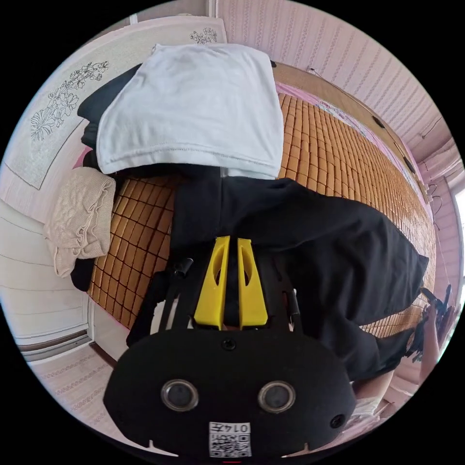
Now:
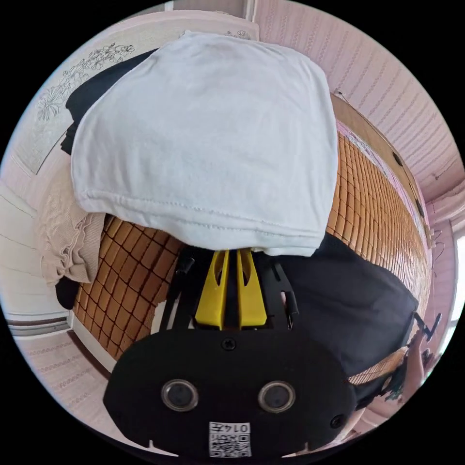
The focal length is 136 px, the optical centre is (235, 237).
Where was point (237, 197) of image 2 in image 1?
[200, 135]
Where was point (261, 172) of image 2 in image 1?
[213, 122]
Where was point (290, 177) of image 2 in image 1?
[235, 124]
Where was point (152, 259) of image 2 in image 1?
[156, 221]
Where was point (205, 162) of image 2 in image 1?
[181, 122]
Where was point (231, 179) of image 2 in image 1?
[196, 127]
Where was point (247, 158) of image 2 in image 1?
[204, 117]
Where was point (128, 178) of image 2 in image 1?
[142, 138]
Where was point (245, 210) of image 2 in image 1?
[206, 141]
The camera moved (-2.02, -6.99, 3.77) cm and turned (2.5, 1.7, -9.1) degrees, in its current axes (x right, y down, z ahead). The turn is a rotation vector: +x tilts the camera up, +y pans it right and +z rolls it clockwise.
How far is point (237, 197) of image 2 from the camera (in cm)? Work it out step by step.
Same point in image 1: (200, 135)
Lens distortion: too large to triangulate
Depth by eye: about 6.3 cm
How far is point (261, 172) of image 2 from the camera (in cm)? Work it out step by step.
Same point in image 1: (213, 122)
Lens distortion: too large to triangulate
Depth by eye: about 6.6 cm
